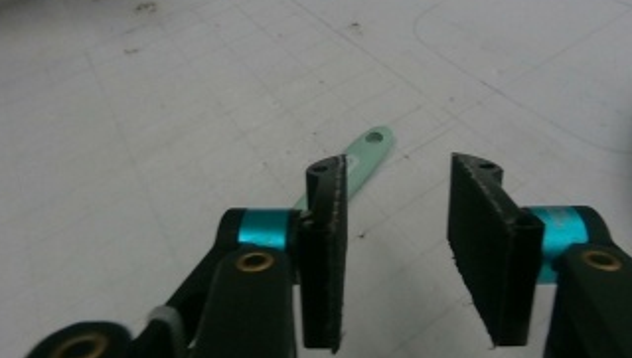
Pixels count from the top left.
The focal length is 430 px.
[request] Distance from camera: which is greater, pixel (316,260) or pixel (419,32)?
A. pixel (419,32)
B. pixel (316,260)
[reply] A.
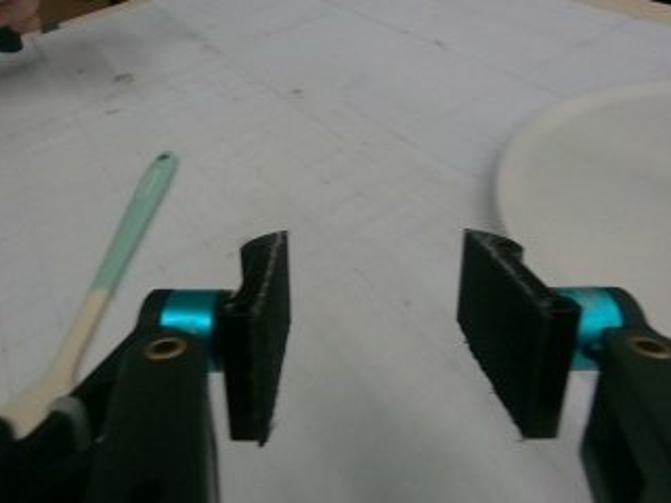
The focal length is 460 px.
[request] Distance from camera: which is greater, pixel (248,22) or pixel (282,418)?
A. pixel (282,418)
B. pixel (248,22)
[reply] B.
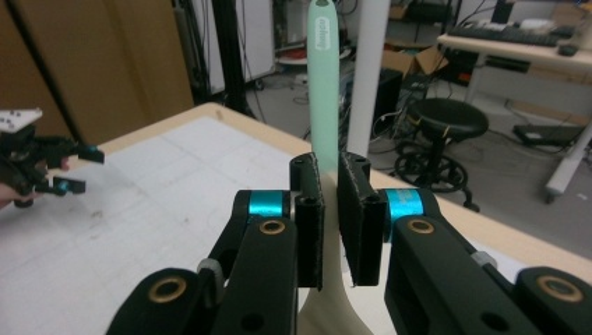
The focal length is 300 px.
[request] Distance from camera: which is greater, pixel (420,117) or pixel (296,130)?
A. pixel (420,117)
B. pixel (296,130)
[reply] B.
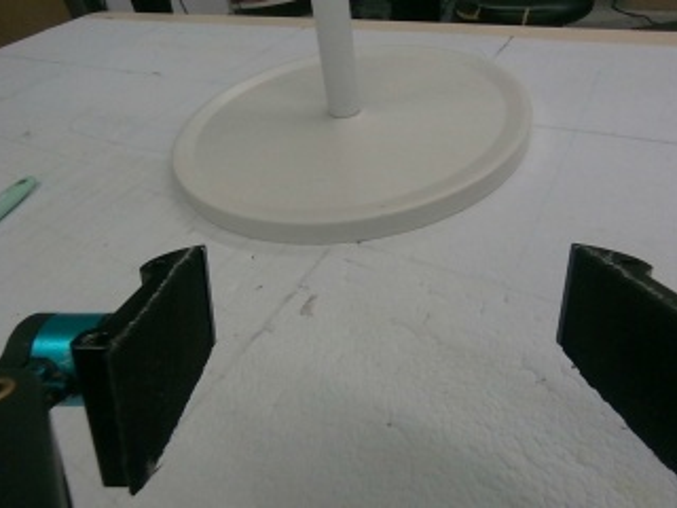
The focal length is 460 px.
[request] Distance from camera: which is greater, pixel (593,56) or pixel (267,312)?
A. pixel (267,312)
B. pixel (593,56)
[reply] B.
